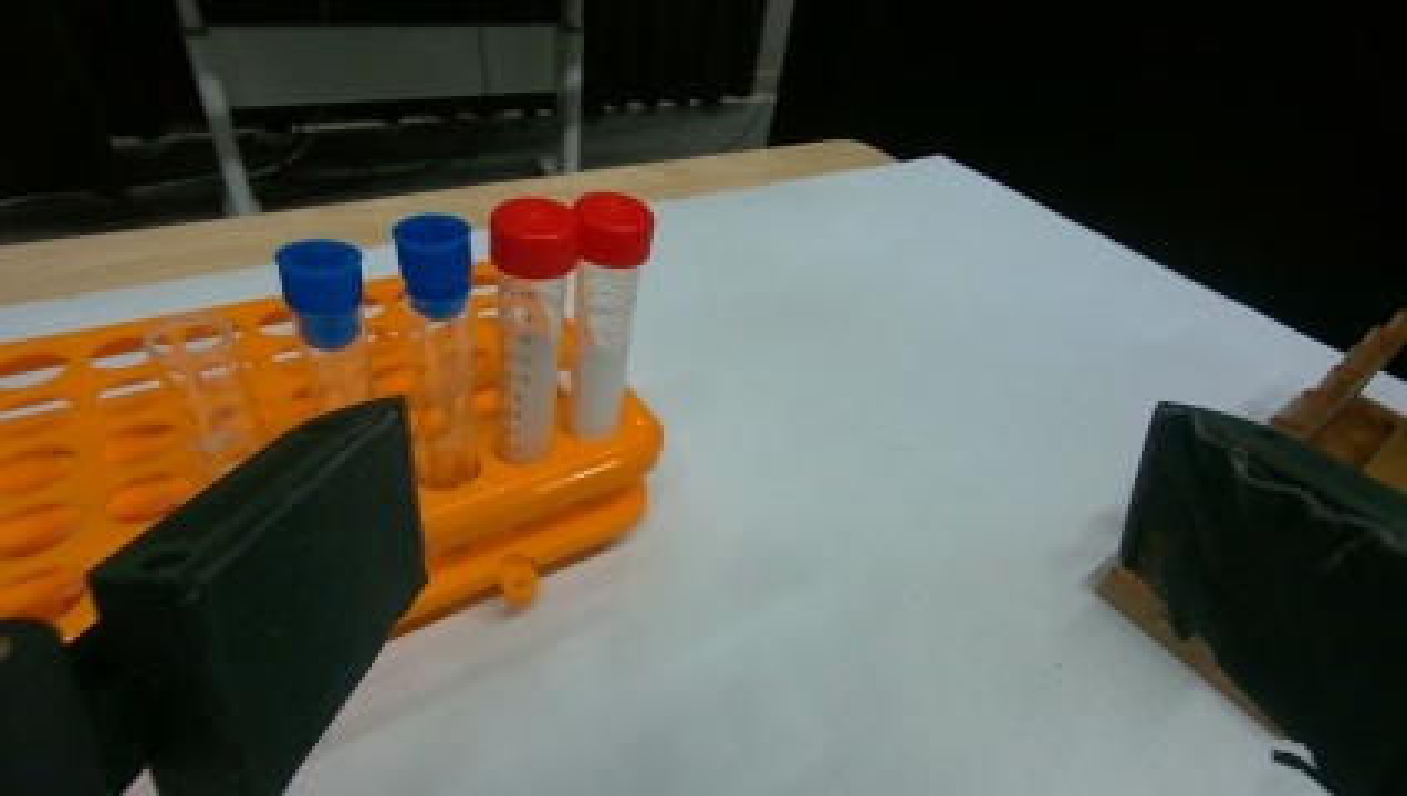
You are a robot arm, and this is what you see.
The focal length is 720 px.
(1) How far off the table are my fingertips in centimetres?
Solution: 12.3 cm
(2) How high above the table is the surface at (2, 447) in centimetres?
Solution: 4.8 cm
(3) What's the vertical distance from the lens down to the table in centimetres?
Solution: 19.8 cm
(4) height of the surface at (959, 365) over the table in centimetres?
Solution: 0.0 cm
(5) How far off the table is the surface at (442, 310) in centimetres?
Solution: 10.3 cm
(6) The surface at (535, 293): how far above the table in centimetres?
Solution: 10.5 cm
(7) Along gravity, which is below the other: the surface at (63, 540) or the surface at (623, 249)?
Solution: the surface at (63, 540)
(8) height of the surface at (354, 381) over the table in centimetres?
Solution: 8.6 cm
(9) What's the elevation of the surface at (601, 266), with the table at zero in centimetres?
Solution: 10.8 cm
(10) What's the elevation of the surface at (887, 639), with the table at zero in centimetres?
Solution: 0.0 cm
